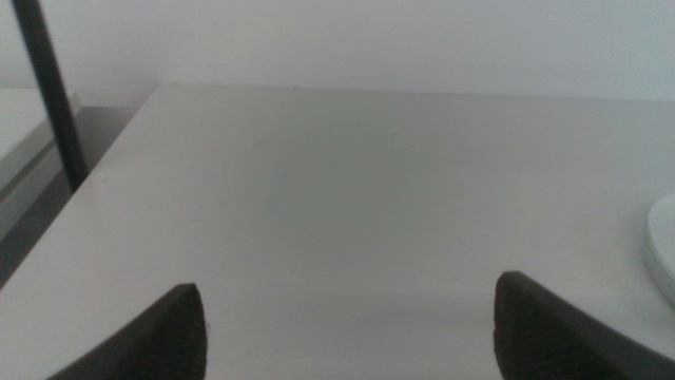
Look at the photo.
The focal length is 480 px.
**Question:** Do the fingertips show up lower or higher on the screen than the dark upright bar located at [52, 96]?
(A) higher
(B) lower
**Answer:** B

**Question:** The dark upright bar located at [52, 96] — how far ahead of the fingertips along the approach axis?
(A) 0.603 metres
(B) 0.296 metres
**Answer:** B

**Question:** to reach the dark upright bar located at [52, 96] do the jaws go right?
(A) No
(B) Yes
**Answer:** A

